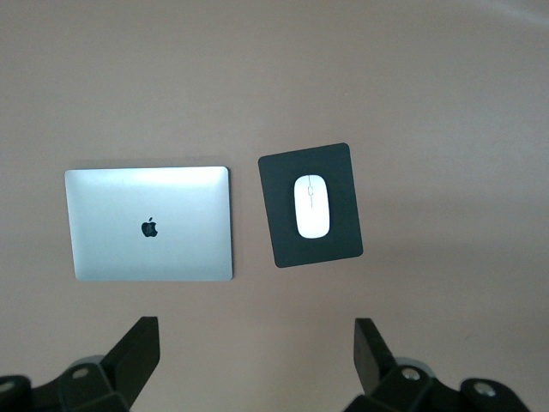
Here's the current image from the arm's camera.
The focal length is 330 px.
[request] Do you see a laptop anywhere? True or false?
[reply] True.
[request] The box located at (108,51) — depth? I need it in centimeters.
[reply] No box visible.
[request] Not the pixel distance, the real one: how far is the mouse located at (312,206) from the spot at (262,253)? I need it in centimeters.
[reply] 13.2
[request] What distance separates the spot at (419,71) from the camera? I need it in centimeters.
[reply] 57.1
